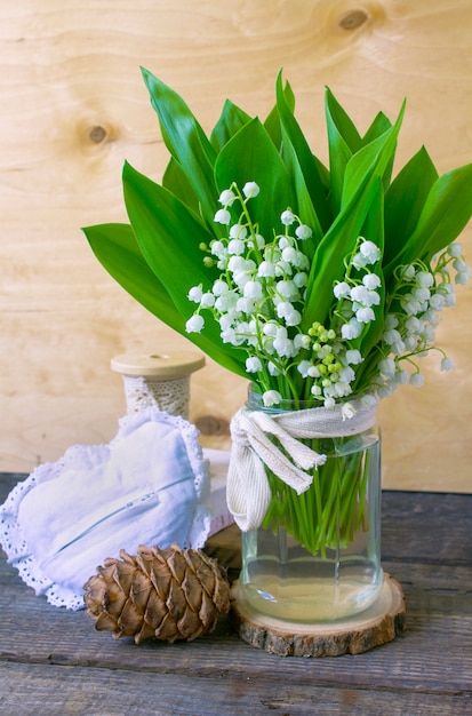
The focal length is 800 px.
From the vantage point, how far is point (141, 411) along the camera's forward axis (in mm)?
805

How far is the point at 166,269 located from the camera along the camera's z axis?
56 cm

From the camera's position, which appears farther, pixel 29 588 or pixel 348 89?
pixel 348 89

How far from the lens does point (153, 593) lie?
0.57m

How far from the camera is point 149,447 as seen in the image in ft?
2.40

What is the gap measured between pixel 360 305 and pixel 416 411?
497 mm

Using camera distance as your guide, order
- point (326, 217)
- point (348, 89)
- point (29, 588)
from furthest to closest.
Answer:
point (348, 89)
point (29, 588)
point (326, 217)

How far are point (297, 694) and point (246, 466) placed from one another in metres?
0.16

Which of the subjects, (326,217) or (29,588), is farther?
(29,588)

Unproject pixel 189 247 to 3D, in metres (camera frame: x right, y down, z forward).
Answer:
(-0.03, -0.08, 0.56)

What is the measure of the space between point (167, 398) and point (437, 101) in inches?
17.8

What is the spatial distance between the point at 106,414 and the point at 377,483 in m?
0.51

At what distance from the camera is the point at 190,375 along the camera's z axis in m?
0.92

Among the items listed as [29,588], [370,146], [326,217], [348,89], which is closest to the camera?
[370,146]

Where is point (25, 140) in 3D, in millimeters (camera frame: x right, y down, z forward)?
(-263, -272, 998)

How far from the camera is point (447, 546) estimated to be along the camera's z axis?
0.78m

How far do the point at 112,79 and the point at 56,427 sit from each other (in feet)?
1.47

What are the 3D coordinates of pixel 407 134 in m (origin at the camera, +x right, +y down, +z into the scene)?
(0.19, -0.25, 0.91)

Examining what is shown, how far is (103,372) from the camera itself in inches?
40.7

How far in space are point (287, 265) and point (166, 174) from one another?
158 millimetres

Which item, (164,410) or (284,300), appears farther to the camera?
(164,410)

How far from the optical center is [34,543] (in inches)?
27.5

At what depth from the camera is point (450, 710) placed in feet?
1.65
